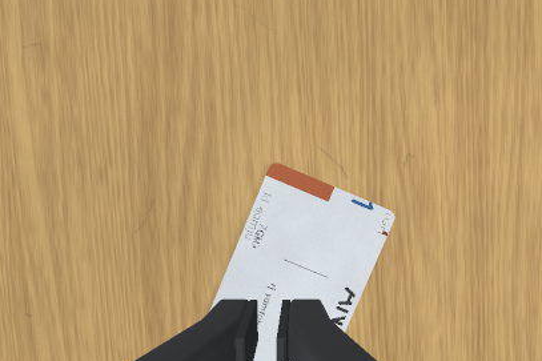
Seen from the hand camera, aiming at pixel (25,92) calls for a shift up.
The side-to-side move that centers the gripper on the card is 0.9 cm right.
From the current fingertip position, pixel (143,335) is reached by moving 5.6 cm left, 2.8 cm down and 6.2 cm forward.
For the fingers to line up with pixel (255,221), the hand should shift 1.0 cm left.
